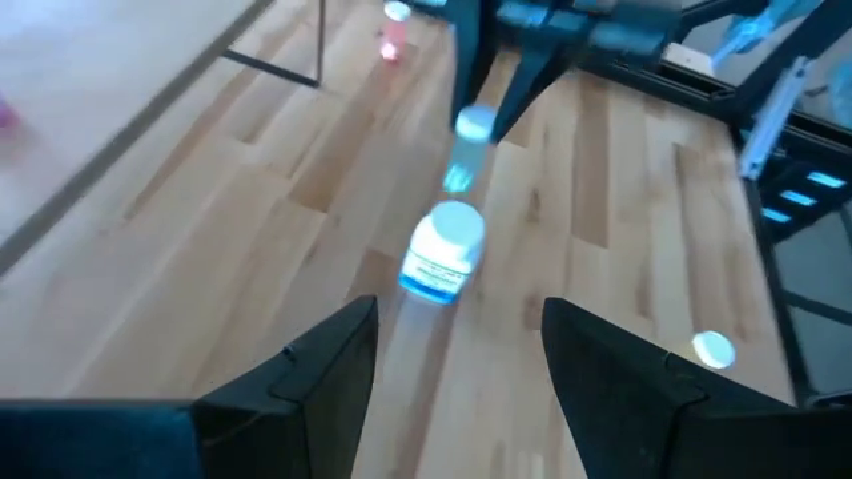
Q: To point directly at the white cap at (714, 346), which way does the arm need to shift in the wrist camera view, upward or downward?
A. up
B. down
A: B.
Q: am i left of the white cap at (714, 346)
A. No
B. Yes
A: B.
